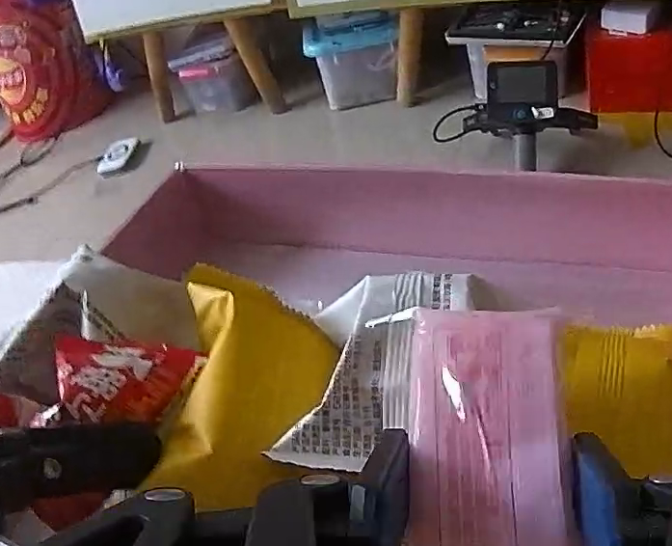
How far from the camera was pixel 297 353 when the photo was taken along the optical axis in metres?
0.227

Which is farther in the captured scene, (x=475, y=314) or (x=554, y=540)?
(x=475, y=314)

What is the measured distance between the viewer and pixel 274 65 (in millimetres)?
1179

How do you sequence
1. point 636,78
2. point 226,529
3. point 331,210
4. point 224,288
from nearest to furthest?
point 226,529 < point 224,288 < point 331,210 < point 636,78

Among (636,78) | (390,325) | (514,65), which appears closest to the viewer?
(390,325)

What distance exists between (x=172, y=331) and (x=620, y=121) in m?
0.863

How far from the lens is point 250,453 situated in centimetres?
19.5

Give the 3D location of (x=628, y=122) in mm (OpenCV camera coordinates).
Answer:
(405, -214, 934)

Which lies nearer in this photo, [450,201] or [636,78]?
[450,201]

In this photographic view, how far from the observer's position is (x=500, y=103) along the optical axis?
82.2 cm

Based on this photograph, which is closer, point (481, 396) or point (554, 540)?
point (554, 540)

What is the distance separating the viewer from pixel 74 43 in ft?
4.236

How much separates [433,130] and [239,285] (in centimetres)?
83.2

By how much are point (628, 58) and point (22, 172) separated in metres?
1.084

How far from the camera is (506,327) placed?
141 mm

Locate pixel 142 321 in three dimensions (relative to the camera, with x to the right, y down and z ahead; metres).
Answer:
(-0.068, 0.016, 0.242)

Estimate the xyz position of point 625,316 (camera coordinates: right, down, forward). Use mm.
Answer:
(109, 17, 257)

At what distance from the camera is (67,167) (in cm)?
123.5

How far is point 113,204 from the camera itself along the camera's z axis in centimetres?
109.1

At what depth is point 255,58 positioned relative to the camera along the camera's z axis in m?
1.130

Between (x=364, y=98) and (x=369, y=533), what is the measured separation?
1087 mm

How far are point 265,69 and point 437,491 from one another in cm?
109.8

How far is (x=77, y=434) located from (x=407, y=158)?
34.23 inches
